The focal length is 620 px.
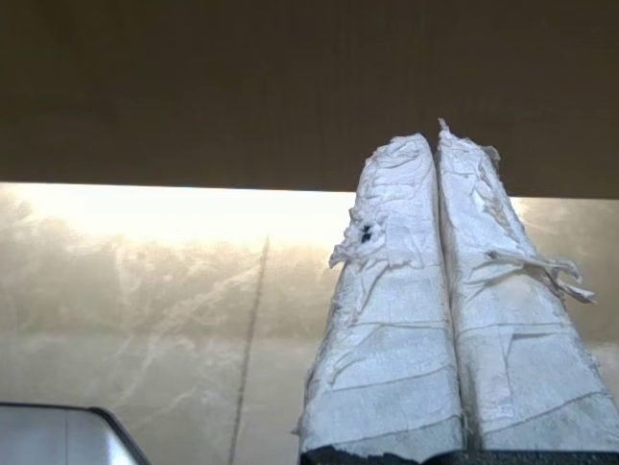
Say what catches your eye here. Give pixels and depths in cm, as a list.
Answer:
- drawer (243,66): 53.9 cm

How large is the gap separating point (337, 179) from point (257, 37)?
0.614ft

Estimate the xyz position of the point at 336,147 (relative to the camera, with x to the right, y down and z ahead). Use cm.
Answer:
(2.8, -8.5, 61.0)

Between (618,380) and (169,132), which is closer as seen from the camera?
(169,132)

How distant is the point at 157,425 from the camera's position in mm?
761

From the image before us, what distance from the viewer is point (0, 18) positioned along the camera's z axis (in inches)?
20.52

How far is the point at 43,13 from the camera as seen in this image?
51.3 centimetres

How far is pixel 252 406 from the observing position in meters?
0.764

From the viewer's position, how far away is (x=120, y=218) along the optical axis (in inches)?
37.20

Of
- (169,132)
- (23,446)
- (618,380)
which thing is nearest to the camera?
(23,446)

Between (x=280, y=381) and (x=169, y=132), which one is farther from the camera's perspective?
(x=280, y=381)

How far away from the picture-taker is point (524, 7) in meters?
0.458

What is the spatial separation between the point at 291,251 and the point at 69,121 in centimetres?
36.8

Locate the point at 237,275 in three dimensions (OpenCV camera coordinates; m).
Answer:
(-0.097, 0.057, 0.872)

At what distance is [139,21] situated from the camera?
1.674 ft

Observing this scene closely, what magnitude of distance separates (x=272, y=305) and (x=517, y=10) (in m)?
0.513

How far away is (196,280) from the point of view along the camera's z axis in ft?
2.864

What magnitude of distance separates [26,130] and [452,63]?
41.9 cm
